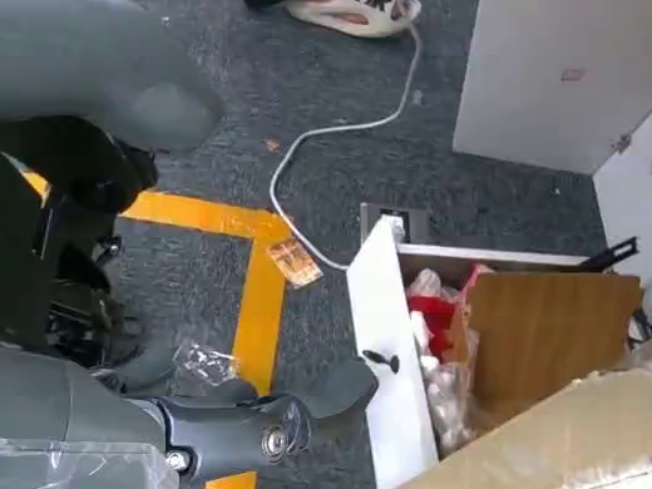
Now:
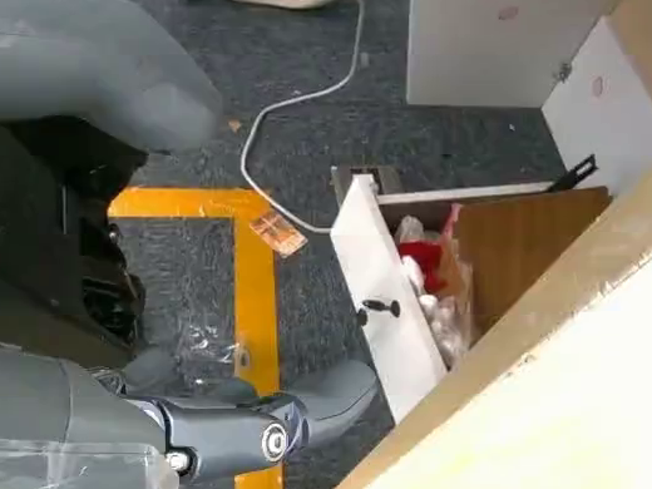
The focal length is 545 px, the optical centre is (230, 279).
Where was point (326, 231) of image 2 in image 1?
[343, 268]
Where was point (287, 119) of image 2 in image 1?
[326, 147]
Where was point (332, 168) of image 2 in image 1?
[362, 204]
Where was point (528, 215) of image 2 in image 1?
[549, 292]
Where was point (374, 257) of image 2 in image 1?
[382, 307]
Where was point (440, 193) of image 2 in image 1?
[466, 251]
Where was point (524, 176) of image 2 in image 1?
[561, 245]
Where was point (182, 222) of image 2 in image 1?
[200, 235]
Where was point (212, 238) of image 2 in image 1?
[227, 257]
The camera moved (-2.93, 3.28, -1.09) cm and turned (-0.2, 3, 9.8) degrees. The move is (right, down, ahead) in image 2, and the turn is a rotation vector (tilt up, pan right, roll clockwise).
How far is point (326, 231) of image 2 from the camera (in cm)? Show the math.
Same point in image 1: (343, 268)
Lens distortion: small
Without the rotation = (343, 268) rotated by (0.2, -3, -9.8) degrees = (310, 250)
Parallax in y = 250 - 231 = 19 px
Pixels from centre = 250 - 279 = -29 px
Depth = (focal length * move down - pixels from centre * move ahead) / parallax = (545 * 3.28 - (-29) * (-1.09)) / 19 = (1787.6 - 31.61) / 19 = 1755.99 / 19 = 92.4 cm
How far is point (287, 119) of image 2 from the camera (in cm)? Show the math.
Same point in image 1: (326, 147)
Lens distortion: small
Without the rotation = (326, 147) rotated by (0.2, -3, -9.8) degrees = (273, 134)
Parallax in y = 134 - 119 = 15 px
Pixels from centre = 134 - 279 = -145 px
Depth = (focal length * move down - pixels from centre * move ahead) / parallax = (545 * 3.28 - (-145) * (-1.09)) / 15 = (1787.6 - 158.05) / 15 = 1629.55 / 15 = 108.6 cm
